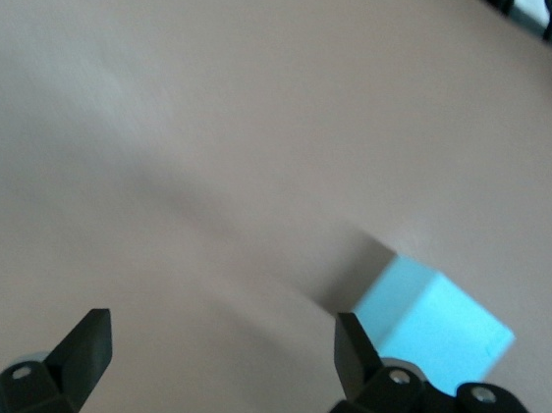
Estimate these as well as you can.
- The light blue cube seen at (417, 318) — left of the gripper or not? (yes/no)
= No.
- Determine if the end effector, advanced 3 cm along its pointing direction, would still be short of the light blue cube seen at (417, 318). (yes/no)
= Yes.
